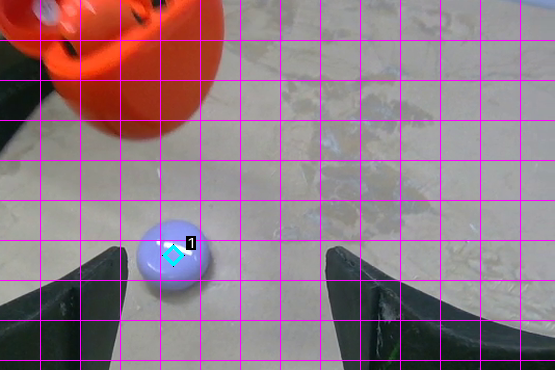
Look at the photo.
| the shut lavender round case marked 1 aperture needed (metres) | 0.05 |
